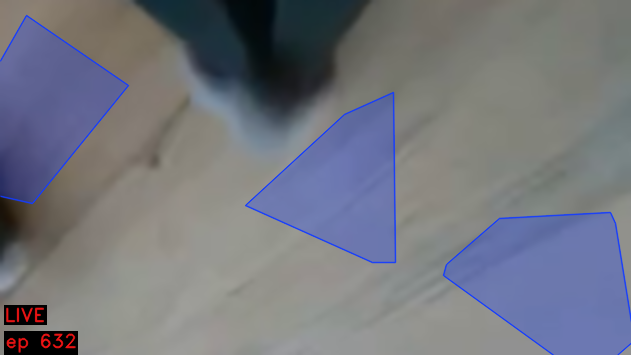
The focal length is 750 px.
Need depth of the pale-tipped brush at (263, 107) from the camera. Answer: 12.9 cm
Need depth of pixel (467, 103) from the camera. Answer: 11.3 cm
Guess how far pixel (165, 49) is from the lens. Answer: 13.2 cm
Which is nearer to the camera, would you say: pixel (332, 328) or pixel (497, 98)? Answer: pixel (497, 98)
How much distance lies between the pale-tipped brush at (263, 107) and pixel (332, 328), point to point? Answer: 4.7 cm
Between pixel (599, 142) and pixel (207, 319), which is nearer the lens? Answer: pixel (599, 142)
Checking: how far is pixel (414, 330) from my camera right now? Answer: 14.0 cm
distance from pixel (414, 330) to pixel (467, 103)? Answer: 4.8 cm
